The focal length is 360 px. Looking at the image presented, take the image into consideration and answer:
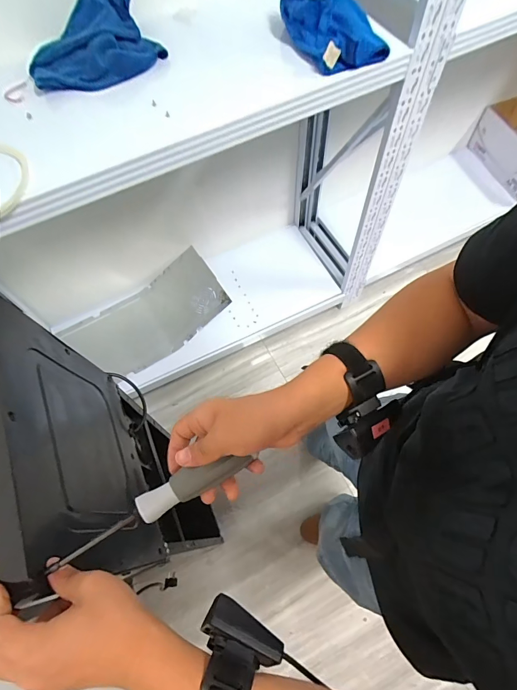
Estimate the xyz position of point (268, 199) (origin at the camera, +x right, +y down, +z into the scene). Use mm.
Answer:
(39, -536, 1413)

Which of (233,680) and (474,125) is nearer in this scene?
(233,680)

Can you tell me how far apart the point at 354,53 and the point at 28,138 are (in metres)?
0.679

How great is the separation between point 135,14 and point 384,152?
2.014 ft

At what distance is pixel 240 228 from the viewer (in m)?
1.506

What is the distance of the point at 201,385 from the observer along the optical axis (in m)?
1.413

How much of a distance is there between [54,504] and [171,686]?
0.664 feet

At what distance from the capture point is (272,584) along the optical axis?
1.093 metres

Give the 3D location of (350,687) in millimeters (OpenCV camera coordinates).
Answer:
(270, 1000, 980)

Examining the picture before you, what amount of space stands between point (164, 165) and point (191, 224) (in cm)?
63.1

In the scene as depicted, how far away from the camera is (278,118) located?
2.432ft

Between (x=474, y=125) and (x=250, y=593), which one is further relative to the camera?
(x=474, y=125)

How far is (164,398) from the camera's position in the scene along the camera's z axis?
1.369m

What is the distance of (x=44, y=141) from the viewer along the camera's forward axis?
0.835m

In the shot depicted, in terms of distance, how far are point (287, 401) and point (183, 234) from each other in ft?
3.897

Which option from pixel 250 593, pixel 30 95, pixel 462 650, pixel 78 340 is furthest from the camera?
pixel 78 340

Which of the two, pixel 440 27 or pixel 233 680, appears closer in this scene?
pixel 233 680

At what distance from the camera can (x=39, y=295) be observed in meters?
1.279

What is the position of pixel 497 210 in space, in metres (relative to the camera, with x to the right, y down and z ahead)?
(0.981, -0.543, 1.557)

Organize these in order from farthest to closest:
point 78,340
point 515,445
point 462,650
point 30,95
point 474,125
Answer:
1. point 474,125
2. point 78,340
3. point 30,95
4. point 462,650
5. point 515,445

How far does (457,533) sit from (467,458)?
0.178 ft

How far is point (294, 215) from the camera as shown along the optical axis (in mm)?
1576

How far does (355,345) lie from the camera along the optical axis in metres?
0.332
